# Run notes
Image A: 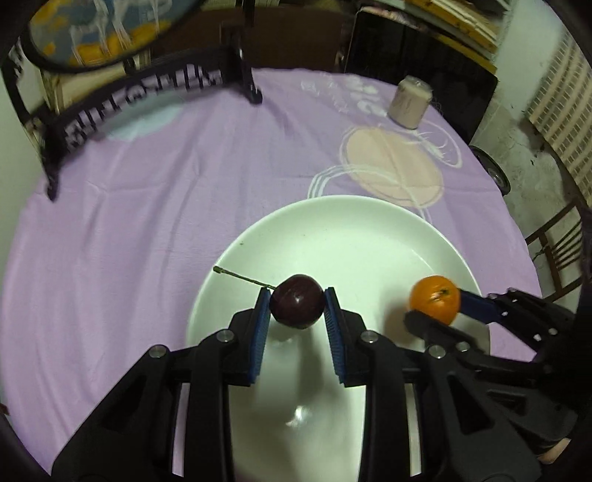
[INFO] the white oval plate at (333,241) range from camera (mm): 195
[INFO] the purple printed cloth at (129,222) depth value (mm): 190
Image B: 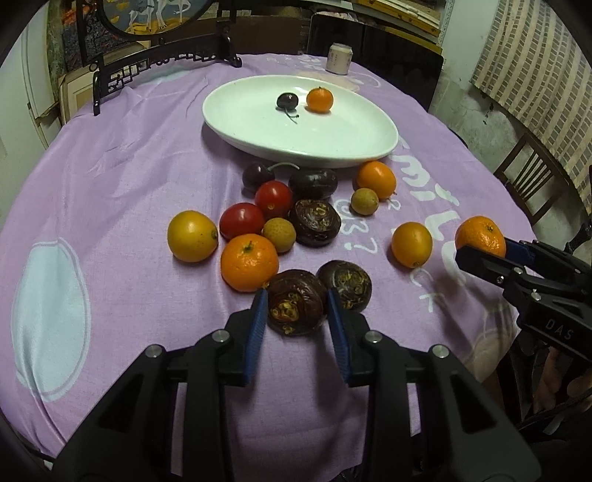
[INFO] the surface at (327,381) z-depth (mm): 116
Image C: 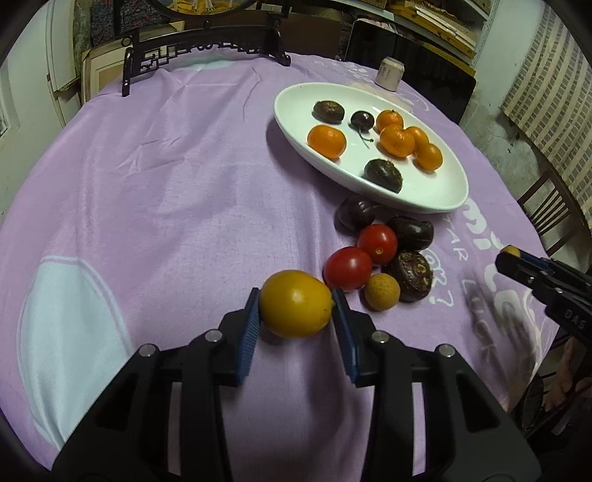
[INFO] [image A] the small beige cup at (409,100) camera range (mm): 303
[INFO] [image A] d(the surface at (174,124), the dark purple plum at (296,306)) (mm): 321
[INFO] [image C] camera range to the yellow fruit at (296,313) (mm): 97
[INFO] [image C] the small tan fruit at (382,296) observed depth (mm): 134
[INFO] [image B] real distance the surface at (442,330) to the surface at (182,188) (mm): 254
